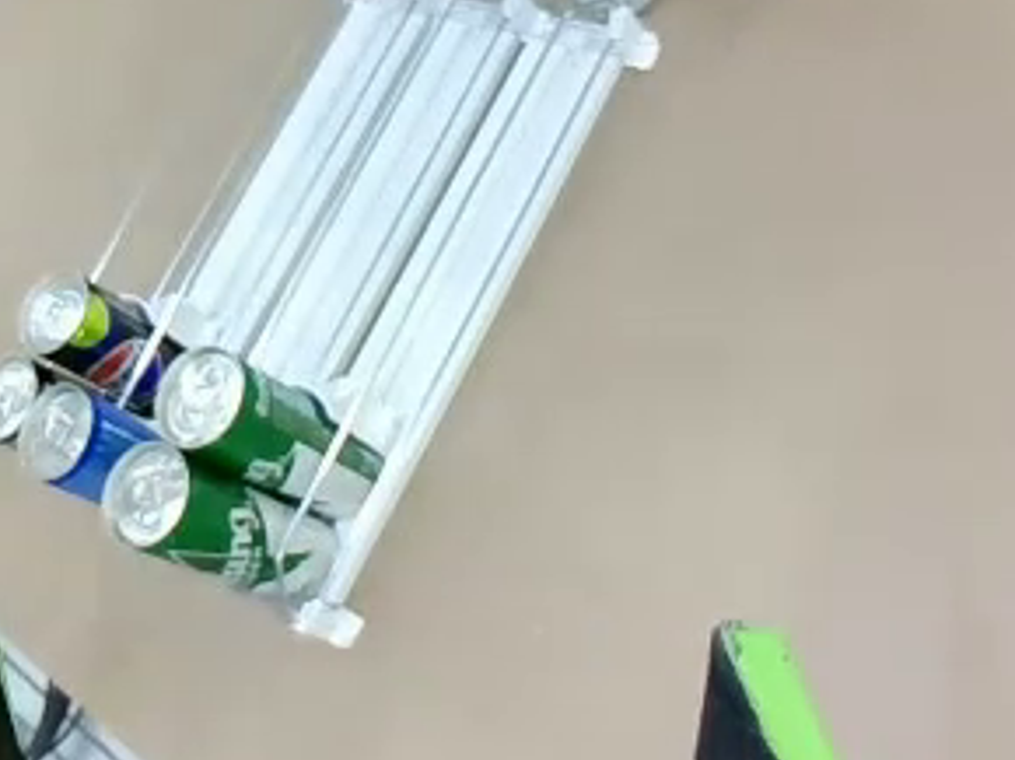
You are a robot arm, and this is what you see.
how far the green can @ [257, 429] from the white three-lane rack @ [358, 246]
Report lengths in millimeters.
Straight line: 195 millimeters.
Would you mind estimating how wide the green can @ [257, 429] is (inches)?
2.0 inches wide.
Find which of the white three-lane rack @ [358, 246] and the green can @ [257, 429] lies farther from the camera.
It's the white three-lane rack.
